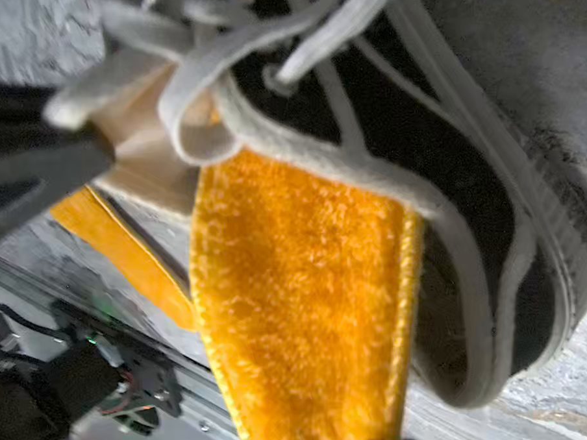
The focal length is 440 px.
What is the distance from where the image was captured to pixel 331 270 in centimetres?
12.0

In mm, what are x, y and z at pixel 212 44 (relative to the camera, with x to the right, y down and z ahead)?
(-16, -34, 98)

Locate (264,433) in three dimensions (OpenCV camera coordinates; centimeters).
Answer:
(-0.7, 5.4, 12.4)

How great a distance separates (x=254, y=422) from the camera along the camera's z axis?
12.7cm

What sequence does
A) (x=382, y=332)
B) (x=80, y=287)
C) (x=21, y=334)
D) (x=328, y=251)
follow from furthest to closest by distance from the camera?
(x=21, y=334) > (x=80, y=287) > (x=328, y=251) > (x=382, y=332)

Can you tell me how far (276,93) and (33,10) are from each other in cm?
29.6

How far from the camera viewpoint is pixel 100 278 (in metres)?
0.479

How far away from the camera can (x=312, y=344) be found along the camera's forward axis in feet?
0.399

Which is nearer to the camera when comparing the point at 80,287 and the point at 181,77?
the point at 181,77

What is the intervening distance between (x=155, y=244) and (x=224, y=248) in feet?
0.780

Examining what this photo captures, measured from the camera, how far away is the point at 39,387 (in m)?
0.460

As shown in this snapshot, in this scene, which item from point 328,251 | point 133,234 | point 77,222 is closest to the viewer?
point 328,251

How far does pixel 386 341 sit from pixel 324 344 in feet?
0.080

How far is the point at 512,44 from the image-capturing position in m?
0.140

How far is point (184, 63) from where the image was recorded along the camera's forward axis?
0.330ft

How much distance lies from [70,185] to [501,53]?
137 mm

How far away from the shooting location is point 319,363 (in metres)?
0.119

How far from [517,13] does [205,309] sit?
0.135 m

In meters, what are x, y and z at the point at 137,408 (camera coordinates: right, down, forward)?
(-0.157, 0.187, 0.514)

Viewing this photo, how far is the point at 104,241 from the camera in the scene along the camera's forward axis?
0.409 meters

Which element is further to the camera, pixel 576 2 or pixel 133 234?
pixel 133 234

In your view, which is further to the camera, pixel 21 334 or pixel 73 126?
pixel 21 334

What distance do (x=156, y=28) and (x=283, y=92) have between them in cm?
3.3
